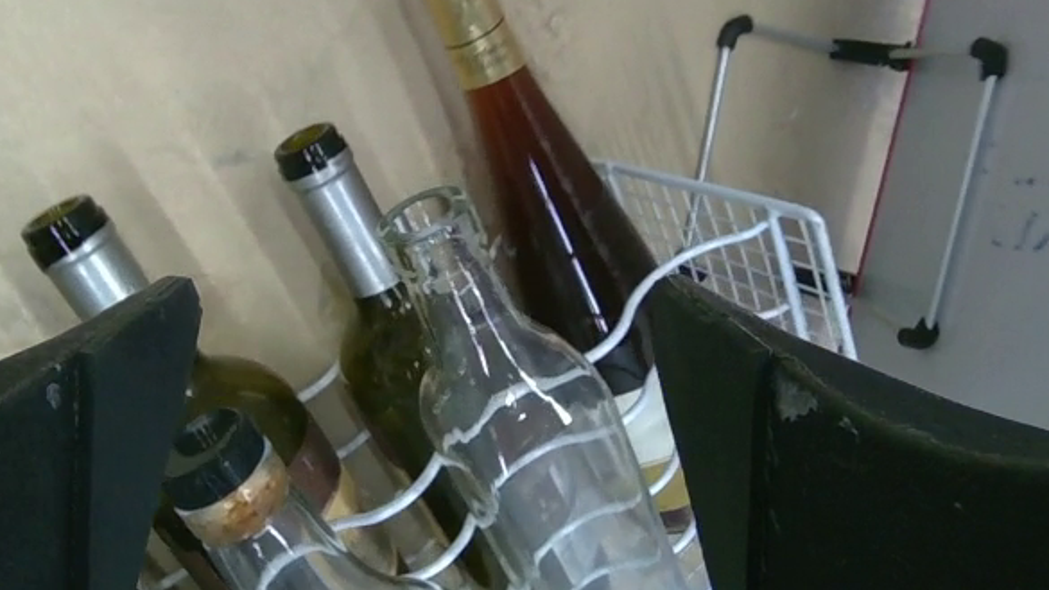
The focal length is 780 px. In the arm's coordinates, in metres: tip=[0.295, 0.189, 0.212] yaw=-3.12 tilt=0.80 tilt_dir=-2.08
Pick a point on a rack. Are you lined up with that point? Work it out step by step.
Rack: at (736, 239)
Going straight down, the gripper lands at: (196, 146)
Error right in the picture ≈ 0.187 m
Error up in the picture ≈ -0.034 m
Picture right, in the arm's axes = (cos(yaw), sin(yaw)) = (cos(-3.12), sin(-3.12)) = (-1.000, -0.022)
Picture up, in the arm's axes = (-sin(yaw), cos(yaw)) = (0.022, -1.000)
Move = error right · picture right + error up · picture up = 0.187 · (-1.000, -0.022) + (-0.034) · (0.022, -1.000) = (-0.188, 0.030) m
Target = tip + move = (0.295, 0.189) + (-0.188, 0.030) = (0.107, 0.219) m
Distance to move = √((-0.188)² + 0.030²) = 0.190 m
Lined up (within 0.02 m)? 0.190 ≥ 0.02, so no
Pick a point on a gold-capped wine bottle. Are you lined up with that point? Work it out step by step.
Gold-capped wine bottle: at (581, 259)
Going straight down, the gripper lands at: (196, 146)
Error right in the picture ≈ 0.155 m
Error up in the picture ≈ -0.053 m
Picture right, in the arm's axes = (cos(yaw), sin(yaw)) = (cos(-3.12), sin(-3.12)) = (-1.000, -0.022)
Picture up, in the arm's axes = (-sin(yaw), cos(yaw)) = (0.022, -1.000)
Move = error right · picture right + error up · picture up = 0.155 · (-1.000, -0.022) + (-0.053) · (0.022, -1.000) = (-0.156, 0.050) m
Target = tip + move = (0.295, 0.189) + (-0.156, 0.050) = (0.139, 0.239) m
Distance to move = √((-0.156)² + 0.050²) = 0.164 m
Lined up (within 0.02 m)? 0.164 ≥ 0.02, so no
